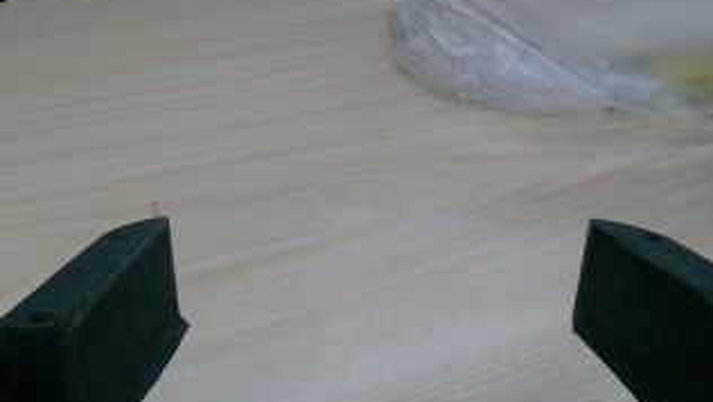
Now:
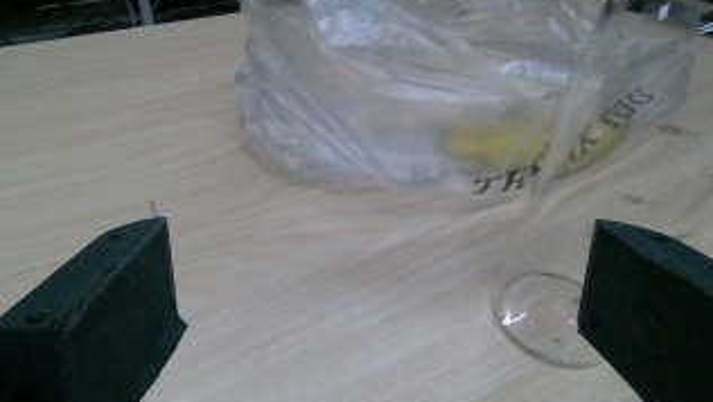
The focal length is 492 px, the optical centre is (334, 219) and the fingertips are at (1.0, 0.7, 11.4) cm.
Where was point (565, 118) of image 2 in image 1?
out of view
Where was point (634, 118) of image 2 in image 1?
out of view
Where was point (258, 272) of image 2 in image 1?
[433, 189]
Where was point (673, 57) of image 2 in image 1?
out of view
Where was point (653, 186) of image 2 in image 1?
out of view
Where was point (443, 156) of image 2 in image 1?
[663, 78]
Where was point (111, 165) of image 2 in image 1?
[248, 80]
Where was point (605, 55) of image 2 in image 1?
out of view
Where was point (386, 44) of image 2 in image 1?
out of view
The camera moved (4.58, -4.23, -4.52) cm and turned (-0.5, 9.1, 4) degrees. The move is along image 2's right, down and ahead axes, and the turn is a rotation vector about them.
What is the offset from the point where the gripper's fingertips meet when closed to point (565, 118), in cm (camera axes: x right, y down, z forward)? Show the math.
Match in image 1: out of view, so can't triangulate
Estimated depth: about 16.8 cm
Right of the camera = (x - centre x) * depth / focal length = (565 - 334) * 16.8 / 492 = 7.9 cm
Down from the camera = (y - centre y) * depth / focal length = (118 - 219) * 16.8 / 492 = -3.4 cm
From the fingertips = (right, down, depth) - fingertips = (7.9, -3.4, 16.8) - (1.0, 0.7, 11.4) = (6.9, -4.1, 5.4) cm
If I closed now, would that point be between the fingertips? no
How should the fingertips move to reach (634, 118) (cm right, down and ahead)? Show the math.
Match in image 1: out of view, so can't triangulate
Estimated depth: about 14.3 cm
Right of the camera = (x - centre x) * depth / focal length = (634 - 334) * 14.3 / 492 = 8.7 cm
Down from the camera = (y - centre y) * depth / focal length = (118 - 219) * 14.3 / 492 = -2.9 cm
From the fingertips = (right, down, depth) - fingertips = (8.7, -2.9, 14.3) - (1.0, 0.7, 11.4) = (7.7, -3.6, 2.9) cm
If I closed now, would that point be between the fingertips? no
